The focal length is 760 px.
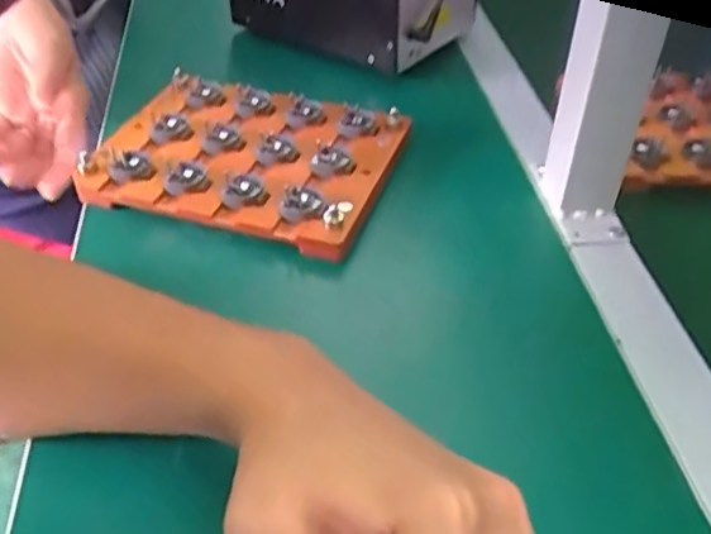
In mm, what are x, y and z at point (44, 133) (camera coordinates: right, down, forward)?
(-236, -101, 578)

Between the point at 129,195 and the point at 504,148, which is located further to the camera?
the point at 504,148

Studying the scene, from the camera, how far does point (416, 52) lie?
0.65 meters

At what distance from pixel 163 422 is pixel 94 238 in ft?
0.83

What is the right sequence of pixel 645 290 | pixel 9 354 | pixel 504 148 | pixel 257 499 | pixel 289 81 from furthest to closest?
1. pixel 289 81
2. pixel 504 148
3. pixel 645 290
4. pixel 9 354
5. pixel 257 499

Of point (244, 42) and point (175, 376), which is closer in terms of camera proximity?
point (175, 376)

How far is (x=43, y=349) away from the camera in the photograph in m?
0.33

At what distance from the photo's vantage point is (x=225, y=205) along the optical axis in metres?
0.48

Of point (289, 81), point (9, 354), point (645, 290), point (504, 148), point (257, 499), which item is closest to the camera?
point (257, 499)

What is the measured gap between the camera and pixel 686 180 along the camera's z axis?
21.27 inches

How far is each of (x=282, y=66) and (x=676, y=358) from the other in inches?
17.19

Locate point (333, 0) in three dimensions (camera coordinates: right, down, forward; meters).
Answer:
(-0.019, -0.232, 0.664)

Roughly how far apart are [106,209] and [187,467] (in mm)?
233

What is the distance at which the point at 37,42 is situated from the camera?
0.57 meters

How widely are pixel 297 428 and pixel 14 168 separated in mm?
405

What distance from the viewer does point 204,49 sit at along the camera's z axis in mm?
690

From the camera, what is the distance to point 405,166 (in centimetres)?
74.1

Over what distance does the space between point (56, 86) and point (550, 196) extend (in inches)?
14.57

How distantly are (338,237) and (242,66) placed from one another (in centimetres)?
30.7

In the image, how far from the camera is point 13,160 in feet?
1.85

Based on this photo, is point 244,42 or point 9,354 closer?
point 9,354

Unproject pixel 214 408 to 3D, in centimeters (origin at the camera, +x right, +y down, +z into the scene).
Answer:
(-5.2, 5.2, 28.3)

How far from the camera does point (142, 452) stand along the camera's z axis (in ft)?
1.12
